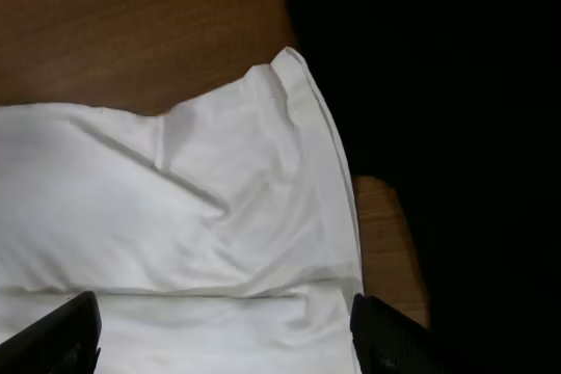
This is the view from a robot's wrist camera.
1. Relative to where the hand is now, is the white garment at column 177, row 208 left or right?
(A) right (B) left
B
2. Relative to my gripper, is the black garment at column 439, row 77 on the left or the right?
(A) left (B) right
B
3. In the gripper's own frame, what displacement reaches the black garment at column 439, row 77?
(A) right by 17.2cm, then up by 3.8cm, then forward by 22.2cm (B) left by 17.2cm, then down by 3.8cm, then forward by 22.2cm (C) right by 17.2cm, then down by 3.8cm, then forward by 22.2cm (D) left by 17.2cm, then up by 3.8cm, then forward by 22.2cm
A
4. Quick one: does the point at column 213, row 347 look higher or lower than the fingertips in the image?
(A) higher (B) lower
B
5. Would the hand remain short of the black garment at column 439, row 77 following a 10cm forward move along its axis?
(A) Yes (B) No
A
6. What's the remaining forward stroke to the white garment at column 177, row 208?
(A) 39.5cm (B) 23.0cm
B
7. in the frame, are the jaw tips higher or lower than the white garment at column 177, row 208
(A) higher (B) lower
B
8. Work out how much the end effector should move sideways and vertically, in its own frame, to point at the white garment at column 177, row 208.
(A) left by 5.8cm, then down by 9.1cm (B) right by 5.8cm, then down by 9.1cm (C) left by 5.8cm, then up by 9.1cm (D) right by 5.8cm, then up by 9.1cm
A
